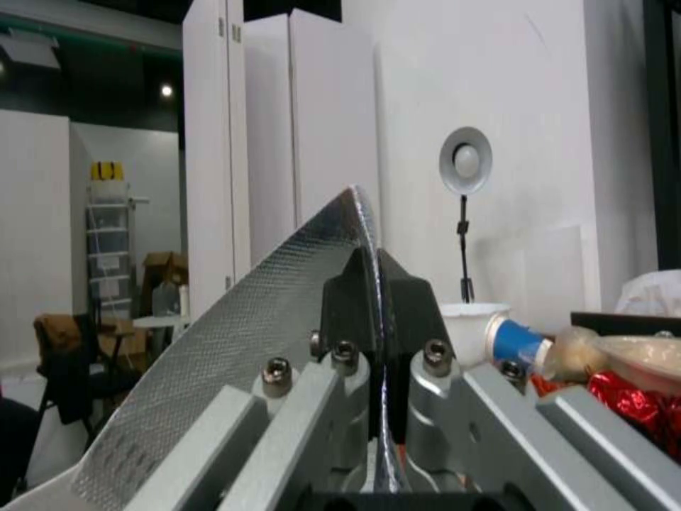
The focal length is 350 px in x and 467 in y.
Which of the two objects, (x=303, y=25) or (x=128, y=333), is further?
(x=128, y=333)

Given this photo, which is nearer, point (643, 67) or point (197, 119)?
point (643, 67)

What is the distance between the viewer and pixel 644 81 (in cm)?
95.1

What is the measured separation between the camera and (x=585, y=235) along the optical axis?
2.691 ft

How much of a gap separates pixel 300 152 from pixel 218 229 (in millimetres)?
403

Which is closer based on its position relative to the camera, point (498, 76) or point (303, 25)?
point (498, 76)

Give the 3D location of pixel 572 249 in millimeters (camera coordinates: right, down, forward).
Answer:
(551, -15, 824)

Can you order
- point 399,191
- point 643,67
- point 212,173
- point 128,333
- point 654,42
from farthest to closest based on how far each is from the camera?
point 128,333 > point 399,191 > point 212,173 > point 643,67 > point 654,42

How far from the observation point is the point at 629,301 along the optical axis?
71.9 centimetres

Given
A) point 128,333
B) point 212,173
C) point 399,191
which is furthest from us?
point 128,333

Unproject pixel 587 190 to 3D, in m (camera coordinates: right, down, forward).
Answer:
(0.595, -0.123, 0.835)

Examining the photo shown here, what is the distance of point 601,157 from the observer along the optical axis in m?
0.840

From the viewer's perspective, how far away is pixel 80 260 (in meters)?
3.349

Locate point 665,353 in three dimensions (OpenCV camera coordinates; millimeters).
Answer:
(468, 103, 500)

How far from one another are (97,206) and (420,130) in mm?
3666

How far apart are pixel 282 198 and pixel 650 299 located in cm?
113.0

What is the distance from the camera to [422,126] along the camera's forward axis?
1.360m

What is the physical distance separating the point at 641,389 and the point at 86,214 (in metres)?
4.367

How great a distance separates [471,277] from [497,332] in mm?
511

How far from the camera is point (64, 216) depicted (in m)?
3.103

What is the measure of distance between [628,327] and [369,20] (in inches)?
56.46

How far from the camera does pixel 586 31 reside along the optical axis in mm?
860

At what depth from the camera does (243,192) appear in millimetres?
1215
